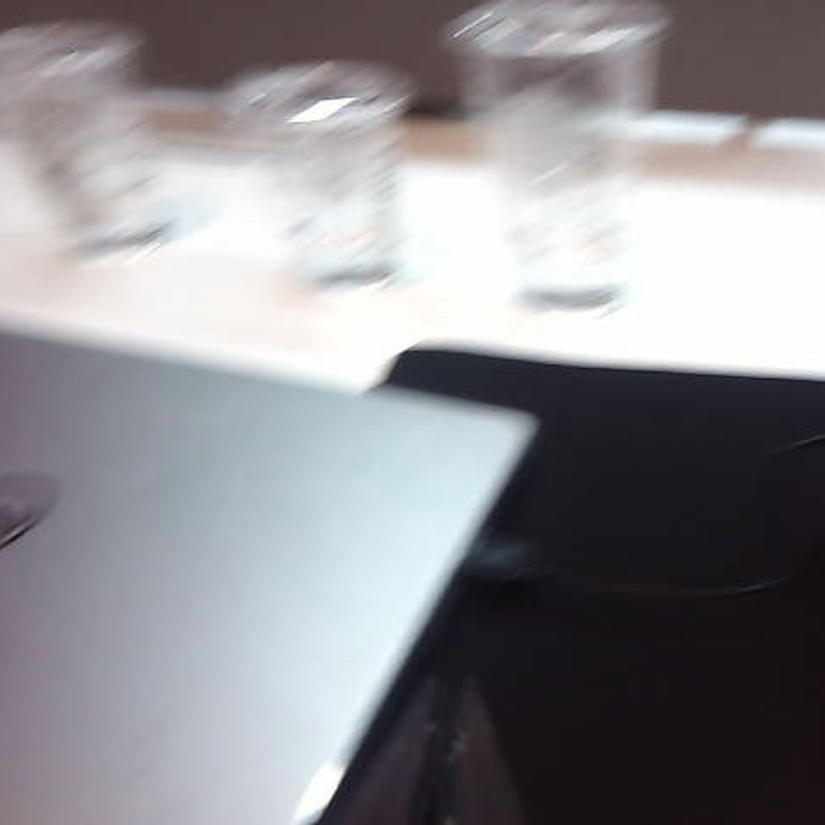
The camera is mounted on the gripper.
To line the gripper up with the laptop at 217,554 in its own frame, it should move 9 centimeters to the left and 9 centimeters down.
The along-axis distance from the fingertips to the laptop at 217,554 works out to 13 centimeters.
